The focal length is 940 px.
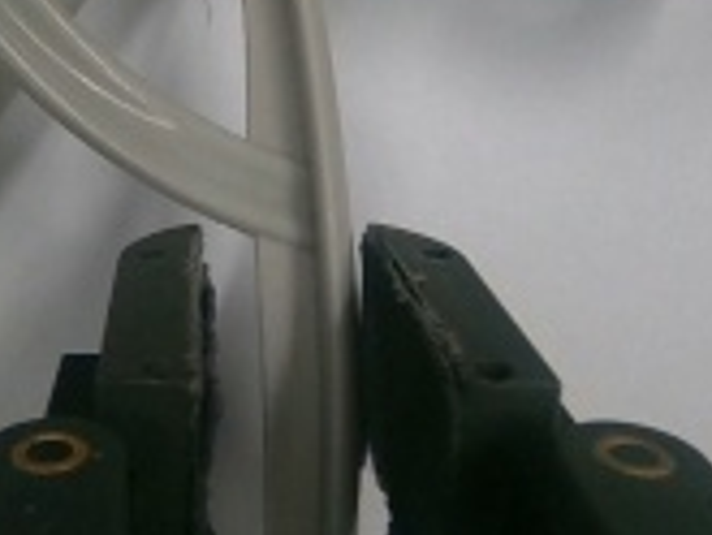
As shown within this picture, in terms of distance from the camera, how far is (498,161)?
0.146 metres

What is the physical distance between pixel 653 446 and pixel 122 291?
0.154 feet

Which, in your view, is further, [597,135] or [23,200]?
[597,135]

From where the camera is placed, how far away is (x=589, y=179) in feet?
0.487

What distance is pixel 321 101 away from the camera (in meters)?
0.090

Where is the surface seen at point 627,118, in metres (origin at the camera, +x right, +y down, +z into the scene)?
(0.041, -0.023, 0.153)

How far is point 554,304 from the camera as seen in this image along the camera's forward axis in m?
0.142

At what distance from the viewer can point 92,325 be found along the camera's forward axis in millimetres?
124

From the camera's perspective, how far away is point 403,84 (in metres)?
0.145

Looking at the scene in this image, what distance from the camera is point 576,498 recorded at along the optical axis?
70 mm

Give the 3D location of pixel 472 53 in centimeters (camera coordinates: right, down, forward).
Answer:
(1.7, -3.3, 14.9)

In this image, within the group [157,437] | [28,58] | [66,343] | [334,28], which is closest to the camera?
[157,437]

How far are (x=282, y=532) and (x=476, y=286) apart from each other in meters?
0.029

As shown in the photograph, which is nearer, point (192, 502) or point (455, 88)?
point (192, 502)

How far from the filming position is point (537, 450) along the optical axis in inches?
3.02

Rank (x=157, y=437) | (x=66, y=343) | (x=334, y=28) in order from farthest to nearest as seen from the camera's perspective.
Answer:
(x=334, y=28) > (x=66, y=343) > (x=157, y=437)

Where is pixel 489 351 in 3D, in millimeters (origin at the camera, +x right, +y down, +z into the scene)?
(11, 7, 80)

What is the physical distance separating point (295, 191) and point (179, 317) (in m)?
0.016

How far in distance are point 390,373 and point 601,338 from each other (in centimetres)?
6.4

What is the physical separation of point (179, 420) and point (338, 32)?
87 millimetres

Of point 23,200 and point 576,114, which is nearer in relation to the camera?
point 23,200

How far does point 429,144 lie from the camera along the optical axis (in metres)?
0.144

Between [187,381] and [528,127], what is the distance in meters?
0.089
